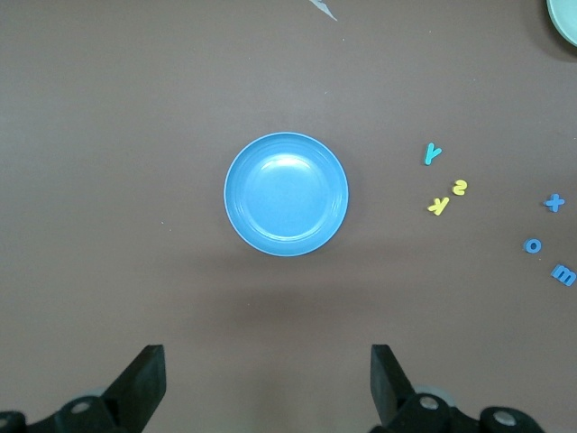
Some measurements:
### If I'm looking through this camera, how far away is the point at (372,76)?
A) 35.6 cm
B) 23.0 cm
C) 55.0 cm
C)

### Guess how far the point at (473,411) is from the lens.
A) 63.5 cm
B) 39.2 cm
A)

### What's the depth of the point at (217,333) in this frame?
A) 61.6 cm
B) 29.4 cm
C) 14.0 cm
A)

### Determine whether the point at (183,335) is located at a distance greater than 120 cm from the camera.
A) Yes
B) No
B)

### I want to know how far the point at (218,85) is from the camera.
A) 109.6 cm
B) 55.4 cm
B)

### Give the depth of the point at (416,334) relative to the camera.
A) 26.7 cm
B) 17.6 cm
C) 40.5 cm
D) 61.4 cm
D)

